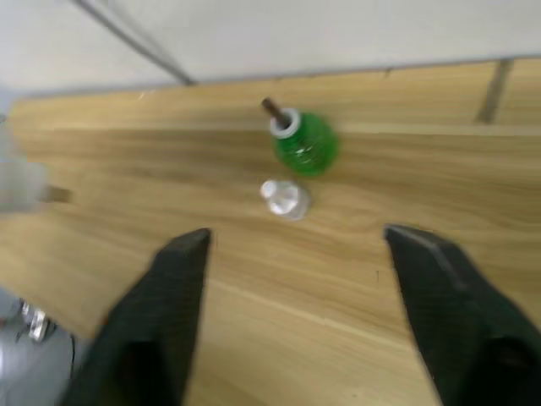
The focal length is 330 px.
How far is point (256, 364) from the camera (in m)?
0.247
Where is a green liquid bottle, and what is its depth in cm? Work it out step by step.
Location: (307, 144)
Endpoints: (281, 161), (322, 120)
Size in the image = sqrt((322 - 281)^2 + (161 - 120)^2) = 58 px
Actual size ≈ 4.1 cm
Distance from the camera = focal length * actual size / size in the image = 330 * 4.1 / 58 = 23.3 cm
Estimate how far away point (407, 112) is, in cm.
24.1
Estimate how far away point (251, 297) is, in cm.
26.4
